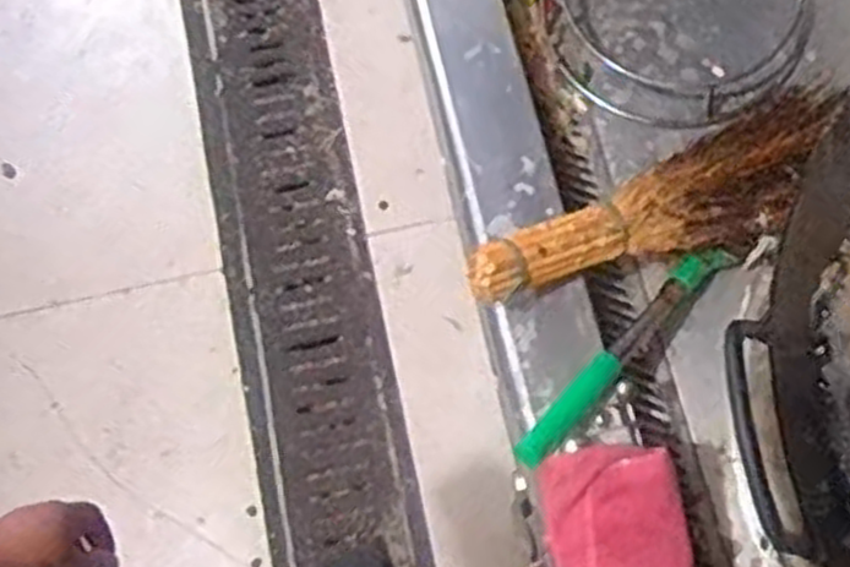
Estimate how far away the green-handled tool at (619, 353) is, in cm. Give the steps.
Edges: (721, 248), (517, 463)
Real span parallel to the image plane ~ 23.6 cm
Span in the image = sqrt((721 - 517)**2 + (463 - 248)**2) = 296 px
Focal length ~ 960 px
Depth = focal length * real span / span in the image = 960 * 23.6 / 296 = 76.5 cm
